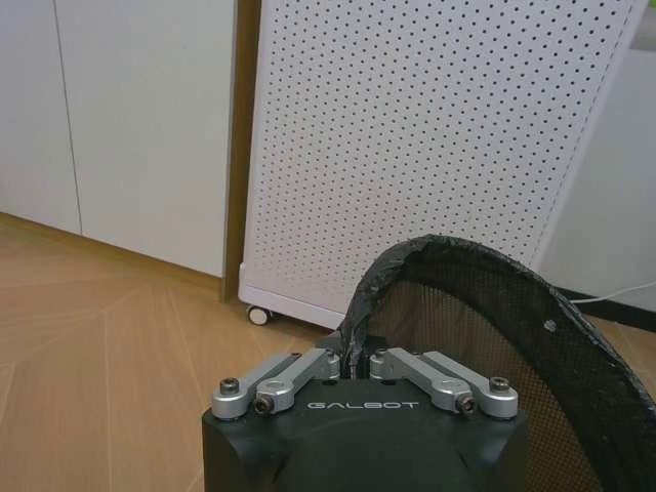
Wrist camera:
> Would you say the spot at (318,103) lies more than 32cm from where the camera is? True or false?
True
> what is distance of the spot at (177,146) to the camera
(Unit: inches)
Around 32.8in.
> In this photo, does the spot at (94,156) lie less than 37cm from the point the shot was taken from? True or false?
False
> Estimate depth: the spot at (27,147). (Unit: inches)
Maybe 37.5in.
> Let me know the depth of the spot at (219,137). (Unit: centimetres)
Estimated at 79.8cm.
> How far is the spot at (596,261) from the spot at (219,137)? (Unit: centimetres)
Roughly 106.4cm.
